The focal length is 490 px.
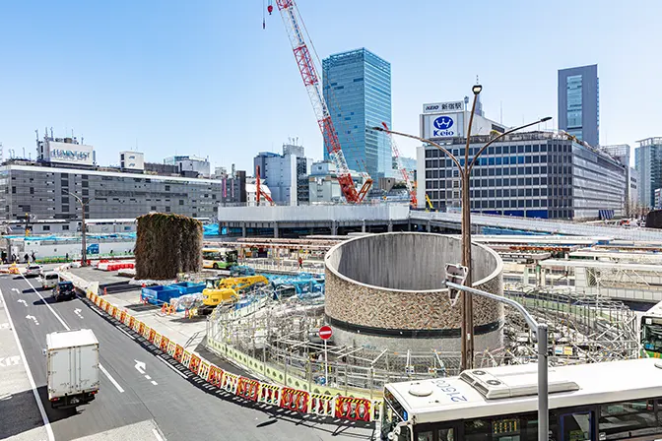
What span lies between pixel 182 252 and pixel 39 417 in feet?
143

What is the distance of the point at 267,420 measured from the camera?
725 inches

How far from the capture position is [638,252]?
52942 mm

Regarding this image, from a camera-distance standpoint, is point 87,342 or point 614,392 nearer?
point 614,392

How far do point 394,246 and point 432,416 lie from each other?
73.0ft

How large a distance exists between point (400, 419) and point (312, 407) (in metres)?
7.76

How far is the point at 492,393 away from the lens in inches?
476

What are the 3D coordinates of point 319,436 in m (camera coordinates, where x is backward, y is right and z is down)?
(-16.99, -0.40, 7.54)

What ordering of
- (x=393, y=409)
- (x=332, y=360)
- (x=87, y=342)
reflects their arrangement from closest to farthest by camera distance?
1. (x=393, y=409)
2. (x=87, y=342)
3. (x=332, y=360)

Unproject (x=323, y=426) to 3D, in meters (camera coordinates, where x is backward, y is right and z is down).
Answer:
(-17.83, -0.27, 7.55)

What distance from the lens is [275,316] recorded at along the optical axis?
31.7m

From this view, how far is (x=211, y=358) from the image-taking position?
87.9 ft

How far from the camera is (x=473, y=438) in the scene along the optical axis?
38.8 feet

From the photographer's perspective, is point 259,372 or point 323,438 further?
point 259,372

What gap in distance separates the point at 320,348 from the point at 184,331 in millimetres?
12909

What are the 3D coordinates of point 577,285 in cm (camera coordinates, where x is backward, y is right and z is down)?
(-4481, 2254, 600)

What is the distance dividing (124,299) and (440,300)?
3657 cm

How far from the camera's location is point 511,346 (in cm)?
2634

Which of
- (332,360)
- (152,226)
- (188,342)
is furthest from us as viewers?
(152,226)

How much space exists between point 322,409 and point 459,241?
17012 millimetres

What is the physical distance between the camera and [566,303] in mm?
36549

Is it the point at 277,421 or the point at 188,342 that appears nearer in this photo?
the point at 277,421

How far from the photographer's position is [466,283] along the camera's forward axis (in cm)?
1585
